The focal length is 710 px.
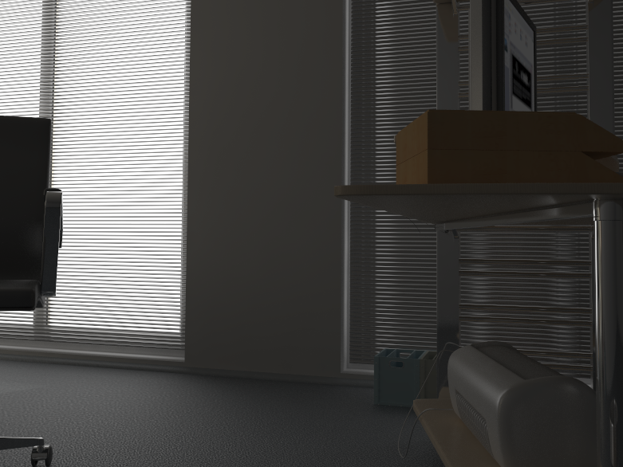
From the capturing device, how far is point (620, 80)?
308 centimetres

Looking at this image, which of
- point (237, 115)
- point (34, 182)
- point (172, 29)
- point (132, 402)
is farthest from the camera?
point (172, 29)

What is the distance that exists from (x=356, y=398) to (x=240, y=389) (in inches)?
20.5

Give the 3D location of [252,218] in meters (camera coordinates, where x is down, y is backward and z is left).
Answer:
(-0.07, -3.46, 0.29)

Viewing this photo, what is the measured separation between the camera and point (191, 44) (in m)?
3.57

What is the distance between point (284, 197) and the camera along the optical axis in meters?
3.41

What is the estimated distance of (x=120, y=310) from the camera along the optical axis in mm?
3725

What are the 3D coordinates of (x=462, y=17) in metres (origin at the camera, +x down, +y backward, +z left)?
(-1.00, -3.26, -0.70)

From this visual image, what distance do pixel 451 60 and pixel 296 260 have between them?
136 cm

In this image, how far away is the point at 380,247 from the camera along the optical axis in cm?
335

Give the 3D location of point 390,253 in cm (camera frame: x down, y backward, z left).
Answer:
(9, -333, -37)

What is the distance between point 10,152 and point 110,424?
1019 mm

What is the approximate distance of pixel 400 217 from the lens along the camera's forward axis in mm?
3328

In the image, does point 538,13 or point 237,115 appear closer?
point 538,13

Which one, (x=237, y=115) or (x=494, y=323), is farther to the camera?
(x=237, y=115)

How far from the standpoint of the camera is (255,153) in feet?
11.3

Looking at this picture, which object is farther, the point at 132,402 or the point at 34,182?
the point at 132,402

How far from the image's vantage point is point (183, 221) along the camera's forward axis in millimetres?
3622

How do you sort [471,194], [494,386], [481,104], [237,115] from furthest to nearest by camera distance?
[237,115], [481,104], [494,386], [471,194]

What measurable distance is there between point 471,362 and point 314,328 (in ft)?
6.59

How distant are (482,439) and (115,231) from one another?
2840mm

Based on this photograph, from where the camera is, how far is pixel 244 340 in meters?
3.46

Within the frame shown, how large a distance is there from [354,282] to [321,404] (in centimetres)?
69
